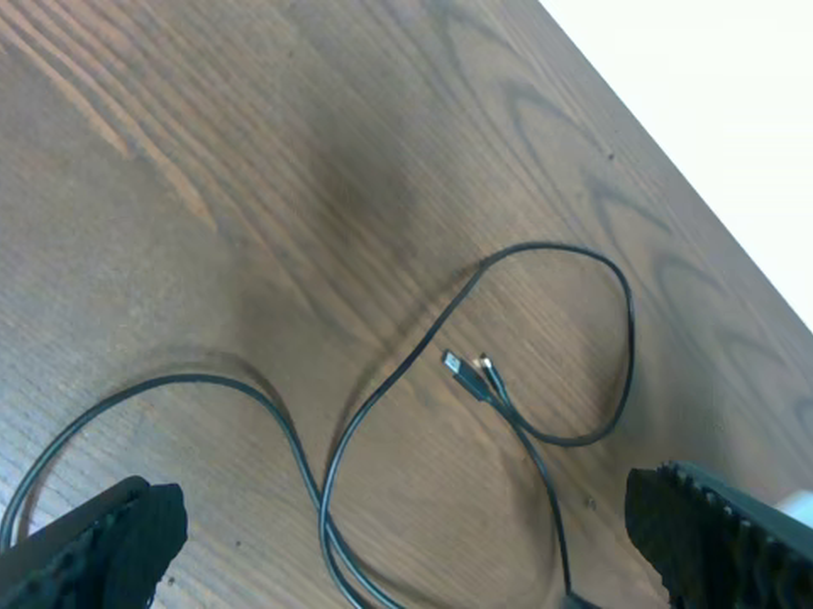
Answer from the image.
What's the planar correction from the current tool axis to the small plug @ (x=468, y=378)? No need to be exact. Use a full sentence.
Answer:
The sideways and vertical offset from the gripper's axis to the small plug @ (x=468, y=378) is 46 mm right and 142 mm down.
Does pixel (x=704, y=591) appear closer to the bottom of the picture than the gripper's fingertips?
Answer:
Yes.
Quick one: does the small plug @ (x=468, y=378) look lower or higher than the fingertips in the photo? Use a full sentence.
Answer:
In the photo, the small plug @ (x=468, y=378) appears higher than the fingertips.
